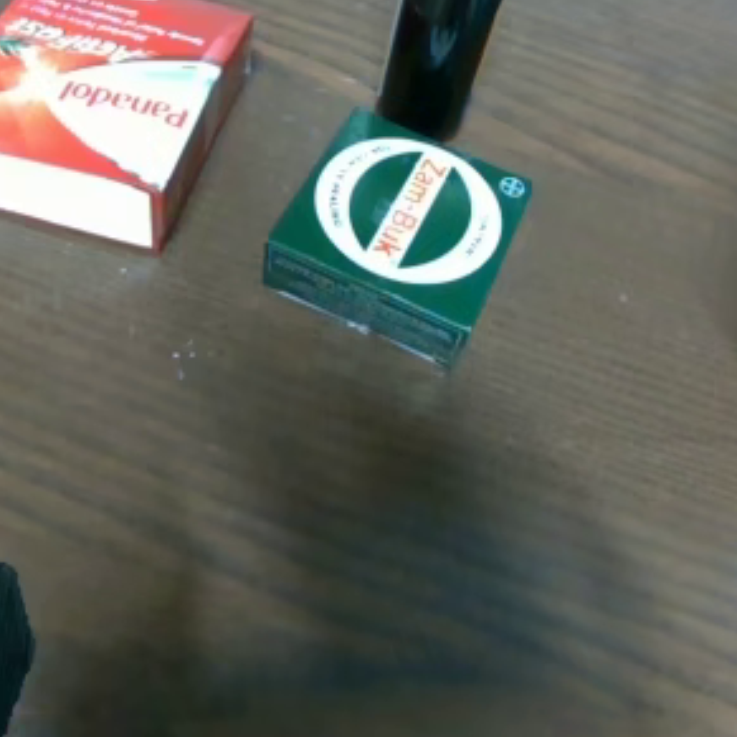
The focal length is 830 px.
**Estimate the real-world distance between the green box near (393,234) and the red Panadol box near (72,117). In centimeters, please.**
Estimated: 9.7 cm.

**To grasp the green box near (393,234), what opening width is needed, in centimeters?**
6.2 cm, roughly.

**The green box near (393,234) is how far from the camera, in centimeters?**
23.6 cm.

